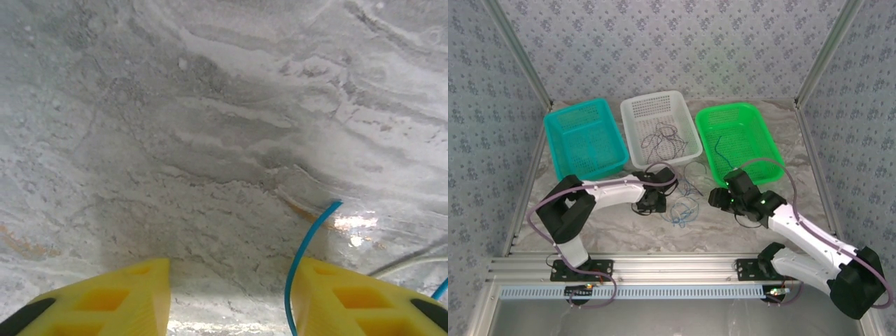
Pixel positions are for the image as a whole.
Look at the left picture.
How far is pixel [63, 202] from where the picture was taken?
Answer: about 0.085 m
How far is pixel [248, 12] from where the picture was taken?
Answer: about 0.070 m
How far is pixel [16, 102] from where the picture was taken?
Answer: about 0.076 m
